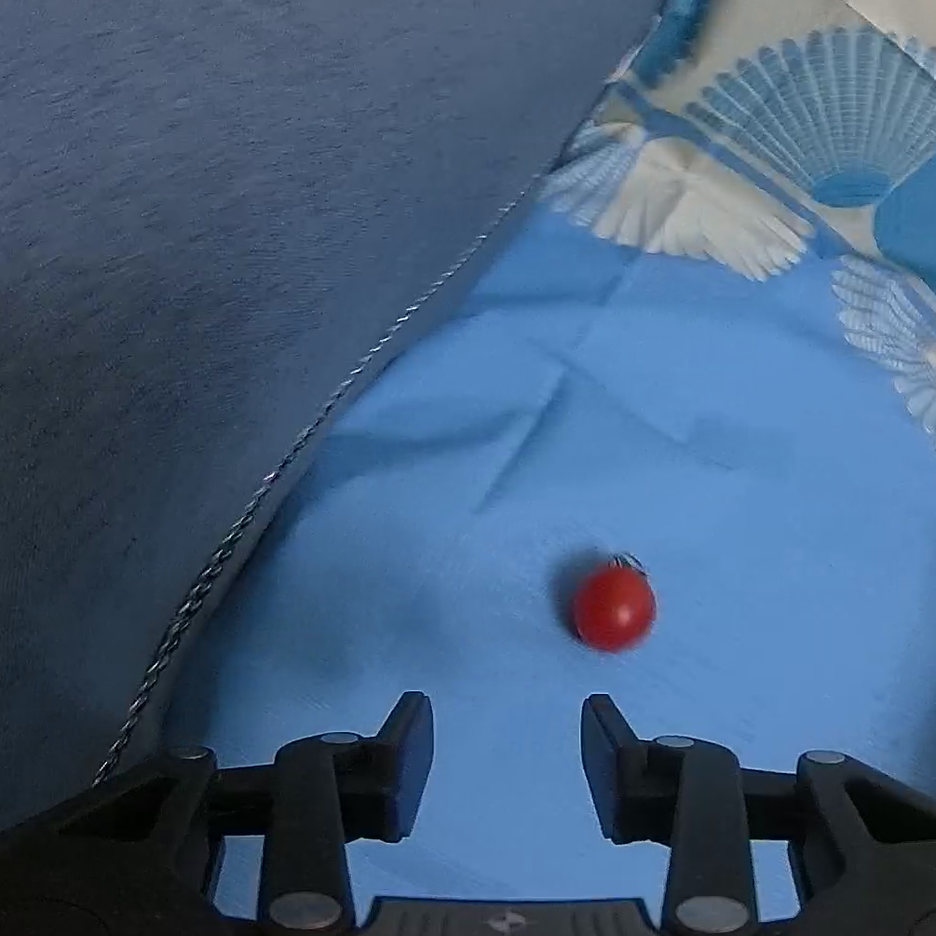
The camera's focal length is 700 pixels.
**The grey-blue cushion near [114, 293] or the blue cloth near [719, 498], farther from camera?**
blue cloth

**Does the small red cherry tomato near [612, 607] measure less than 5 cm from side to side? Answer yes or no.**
Yes.

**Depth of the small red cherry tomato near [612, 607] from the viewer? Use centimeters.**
24.7

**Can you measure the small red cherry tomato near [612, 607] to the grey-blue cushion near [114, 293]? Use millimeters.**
192

